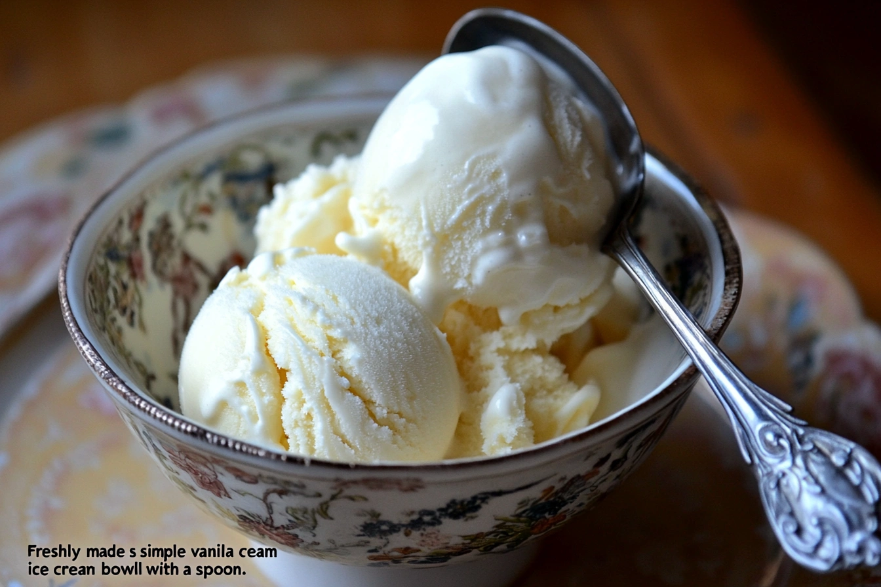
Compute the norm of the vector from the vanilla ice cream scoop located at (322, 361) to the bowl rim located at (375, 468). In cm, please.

Just about 3.5 cm.

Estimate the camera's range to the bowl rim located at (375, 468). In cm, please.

That's 20.9 cm.

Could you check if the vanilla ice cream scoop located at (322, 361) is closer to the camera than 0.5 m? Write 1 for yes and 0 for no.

1

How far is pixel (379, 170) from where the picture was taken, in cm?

About 26.6 cm.

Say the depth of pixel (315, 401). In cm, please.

The camera is 23.5 cm from pixel (315, 401).

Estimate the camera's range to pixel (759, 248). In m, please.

0.354 m or so.

